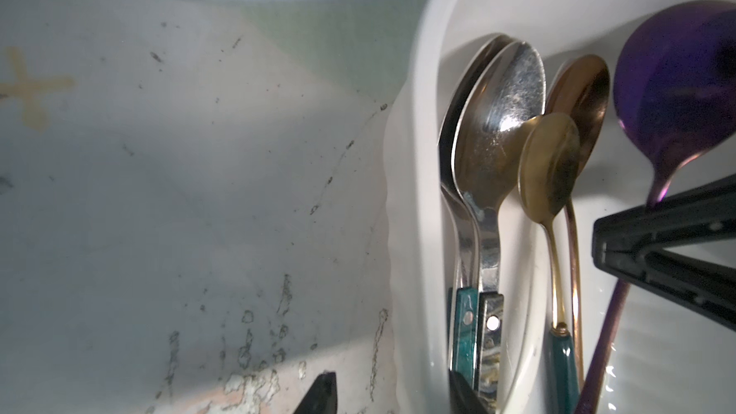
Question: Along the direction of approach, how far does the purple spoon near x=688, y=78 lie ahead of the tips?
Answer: Still 3.4 centimetres.

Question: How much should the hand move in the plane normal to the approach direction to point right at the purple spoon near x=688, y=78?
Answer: Shift 9.3 centimetres to the right and 8.5 centimetres up.

